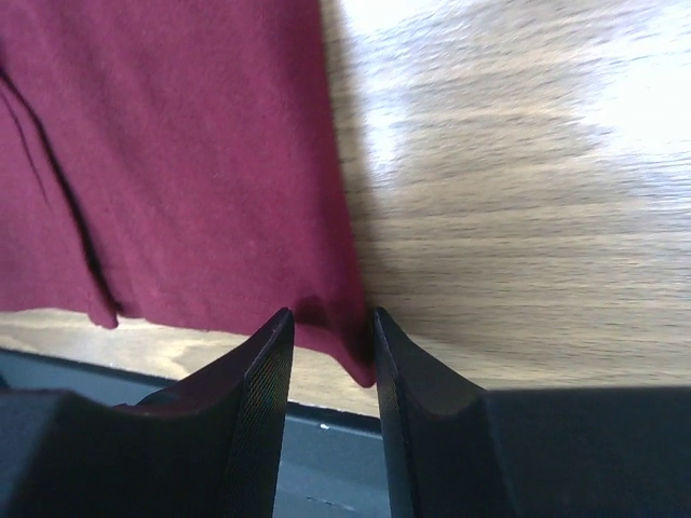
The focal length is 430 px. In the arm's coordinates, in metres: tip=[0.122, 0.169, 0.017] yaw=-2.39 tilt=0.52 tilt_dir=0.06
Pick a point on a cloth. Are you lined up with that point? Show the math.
Cloth: at (171, 196)
Going straight down, the gripper lands at: (331, 317)
Error right in the picture ≈ -0.066 m
Error up in the picture ≈ 0.035 m
Picture right, in the arm's axes = (cos(yaw), sin(yaw)) = (cos(-2.39), sin(-2.39)) = (-0.731, -0.683)
Picture up, in the arm's axes = (-sin(yaw), cos(yaw)) = (0.683, -0.731)
Move = error right × picture right + error up × picture up = -0.066 × (-0.731, -0.683) + 0.035 × (0.683, -0.731) = (0.072, 0.019) m
New position = tip + move = (0.122, 0.169) + (0.072, 0.019) = (0.194, 0.188) m
Length of the move = √(0.072² + 0.019²) = 0.074 m
Lined up (within 0.02 m)? 0.074 ≥ 0.02, so no
